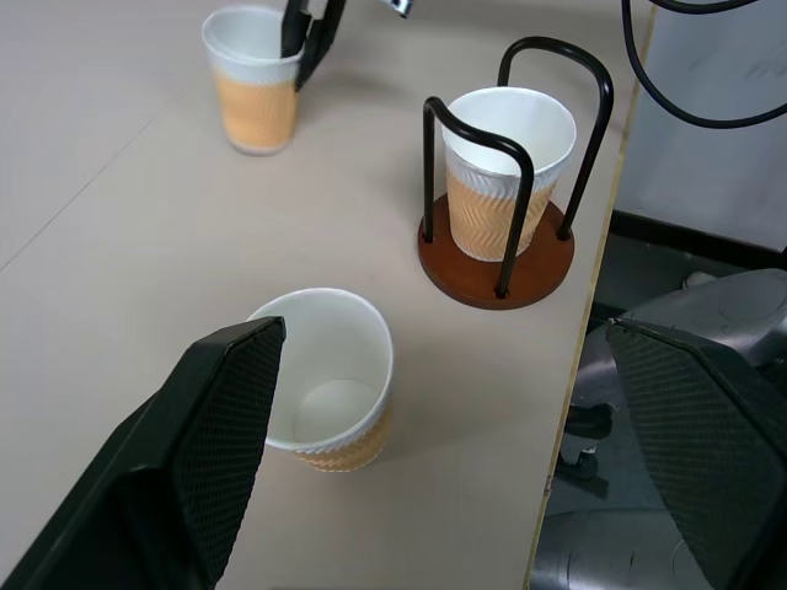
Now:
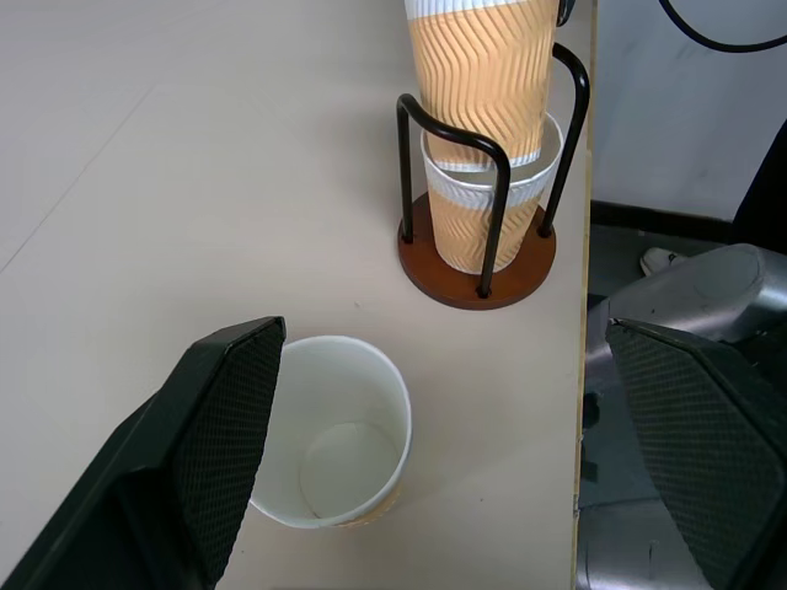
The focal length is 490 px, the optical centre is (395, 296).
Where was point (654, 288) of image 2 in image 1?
[678, 304]
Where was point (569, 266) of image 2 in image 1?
[587, 268]
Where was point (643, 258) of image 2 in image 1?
[686, 281]
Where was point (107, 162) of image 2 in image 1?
[160, 118]
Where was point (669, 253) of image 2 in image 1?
[712, 275]
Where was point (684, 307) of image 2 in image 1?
[707, 328]
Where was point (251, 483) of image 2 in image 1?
on the gripper
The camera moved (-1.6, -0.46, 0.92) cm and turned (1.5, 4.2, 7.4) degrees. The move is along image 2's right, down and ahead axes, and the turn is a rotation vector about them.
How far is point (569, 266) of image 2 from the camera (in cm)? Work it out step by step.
In image 1: (587, 268)
Lens distortion: small
Corrected for the turn = (587, 268) rotated by (-1.5, -4.2, -7.4) degrees = (542, 260)
Shift in x = 542 - 569 = -27 px
Pixels from centre = 542 - 395 = 147 px
Depth = (focal length * move right - pixels from centre * move ahead) / shift = (490 * (-1.6) - 147 * 0.92) / (-27) = (-784 - 135.24) / (-27) = -919.24 / (-27) = 34.0 cm
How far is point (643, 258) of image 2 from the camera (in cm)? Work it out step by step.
In image 1: (686, 281)
Lens distortion: small
Corrected for the turn = (686, 281) rotated by (-1.5, -4.2, -7.4) degrees = (636, 261)
Shift in x = 636 - 643 = -7 px, too small to triangulate
Estimated depth ≈ 107.2 cm
